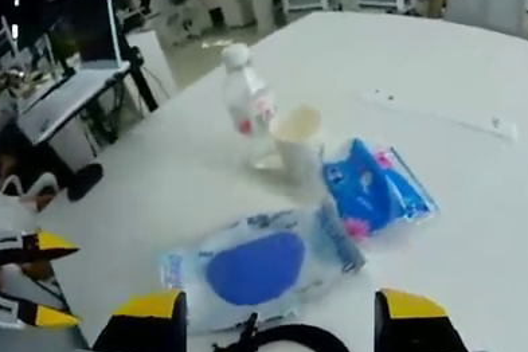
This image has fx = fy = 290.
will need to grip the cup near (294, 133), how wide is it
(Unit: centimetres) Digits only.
5.6
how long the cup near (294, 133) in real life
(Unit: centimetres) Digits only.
10.0
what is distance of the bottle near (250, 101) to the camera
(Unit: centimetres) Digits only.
33.8
